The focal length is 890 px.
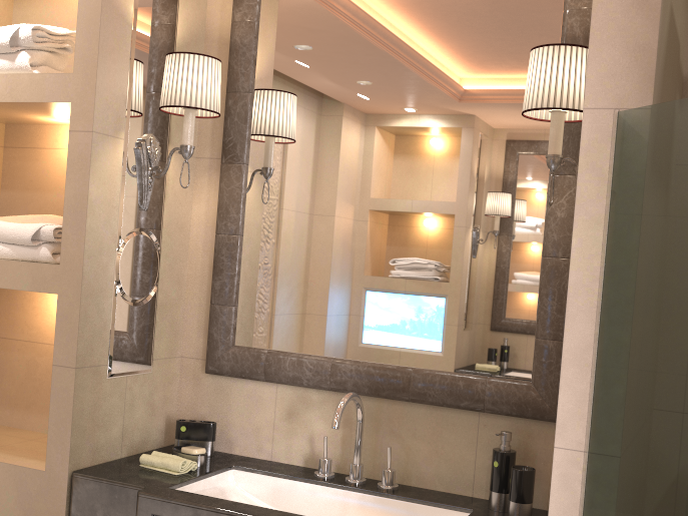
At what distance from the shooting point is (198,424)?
270 centimetres

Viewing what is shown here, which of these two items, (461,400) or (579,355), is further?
(461,400)

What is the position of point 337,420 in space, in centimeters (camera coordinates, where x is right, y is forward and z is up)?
(-2, 236, -43)

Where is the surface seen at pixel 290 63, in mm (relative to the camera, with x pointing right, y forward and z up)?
(-160, 2721, 589)

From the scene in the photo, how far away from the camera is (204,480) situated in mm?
2483

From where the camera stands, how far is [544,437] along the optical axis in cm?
238

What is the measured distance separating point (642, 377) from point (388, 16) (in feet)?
5.86

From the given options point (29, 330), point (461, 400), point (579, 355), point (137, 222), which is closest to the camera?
point (579, 355)

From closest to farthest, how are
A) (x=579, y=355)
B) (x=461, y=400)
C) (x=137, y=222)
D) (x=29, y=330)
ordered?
1. (x=579, y=355)
2. (x=461, y=400)
3. (x=137, y=222)
4. (x=29, y=330)

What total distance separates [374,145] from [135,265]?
0.78 meters

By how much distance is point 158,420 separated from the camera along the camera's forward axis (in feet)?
9.10

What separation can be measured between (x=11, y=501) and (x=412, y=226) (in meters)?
1.36

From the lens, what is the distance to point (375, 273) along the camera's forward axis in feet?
8.48

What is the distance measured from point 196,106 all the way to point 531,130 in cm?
92

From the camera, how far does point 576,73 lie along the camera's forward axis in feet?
6.80

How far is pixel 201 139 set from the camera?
286 cm

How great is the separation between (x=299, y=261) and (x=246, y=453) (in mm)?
626

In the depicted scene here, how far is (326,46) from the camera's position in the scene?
105 inches

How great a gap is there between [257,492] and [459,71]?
1338 mm

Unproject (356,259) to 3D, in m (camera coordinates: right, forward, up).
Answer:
(0.04, 2.61, 0.00)

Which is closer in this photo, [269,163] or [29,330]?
[269,163]

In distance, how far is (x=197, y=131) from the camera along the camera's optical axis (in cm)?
287

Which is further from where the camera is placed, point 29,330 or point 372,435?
point 29,330
